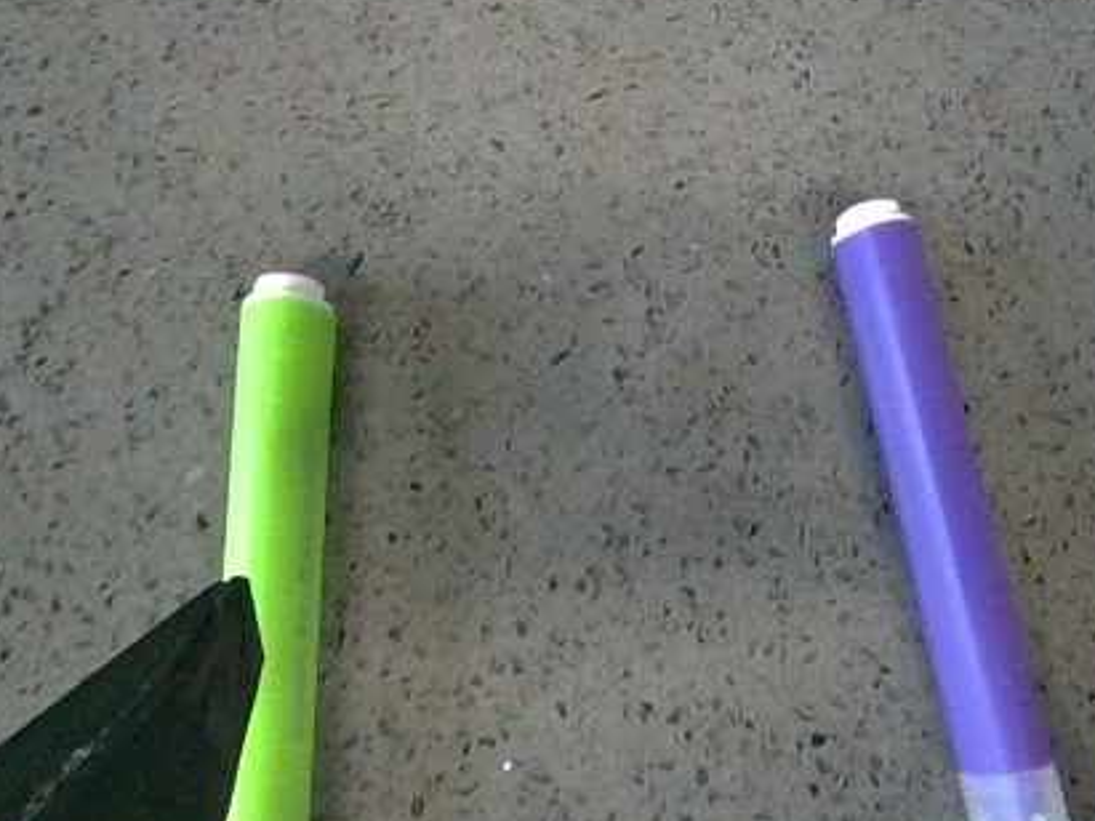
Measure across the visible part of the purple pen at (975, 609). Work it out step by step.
Real size ≈ 1.4 cm
Edges: (922, 623), (1010, 601)
Apparent size = √((1010 − 922)² + (623 − 601)²) = 91 px
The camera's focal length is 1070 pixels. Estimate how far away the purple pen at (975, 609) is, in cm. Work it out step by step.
Depth = focal length × real size / apparent size = 1070 × 1.4 / 91 = 16.5 cm
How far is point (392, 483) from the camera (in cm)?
17.5
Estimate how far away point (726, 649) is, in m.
0.17
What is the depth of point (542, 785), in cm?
16.3
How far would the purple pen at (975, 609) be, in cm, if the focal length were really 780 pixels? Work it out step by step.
Depth = focal length × real size / apparent size = 780 × 1.4 / 91 = 12.0 cm
